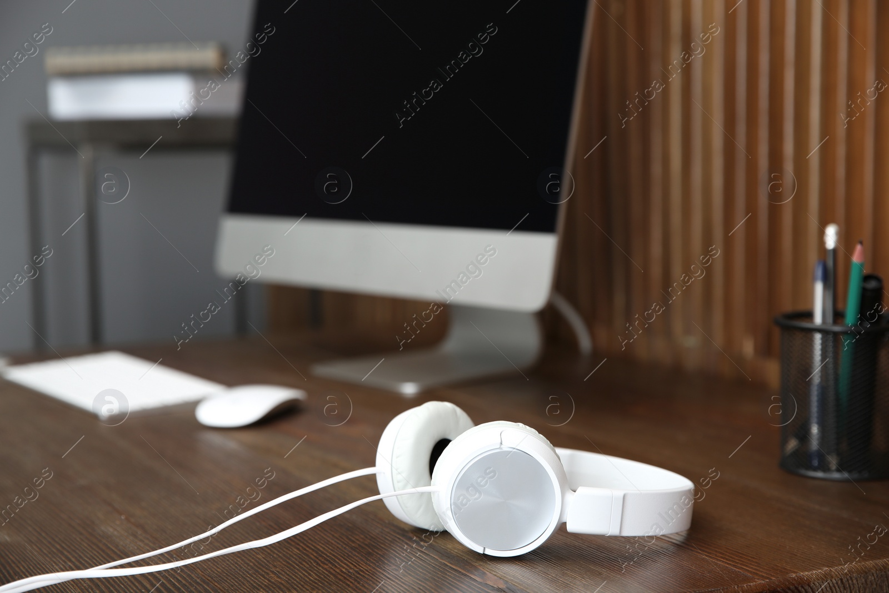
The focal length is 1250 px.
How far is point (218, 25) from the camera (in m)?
2.157
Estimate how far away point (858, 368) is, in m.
0.857
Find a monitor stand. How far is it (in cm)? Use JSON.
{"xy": [453, 355], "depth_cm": 129.1}
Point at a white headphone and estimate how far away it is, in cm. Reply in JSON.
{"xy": [518, 484], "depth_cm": 70.8}
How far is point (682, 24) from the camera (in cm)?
122.9
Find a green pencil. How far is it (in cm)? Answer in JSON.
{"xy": [848, 337], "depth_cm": 85.7}
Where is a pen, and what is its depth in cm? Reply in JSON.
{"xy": [829, 348], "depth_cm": 86.3}
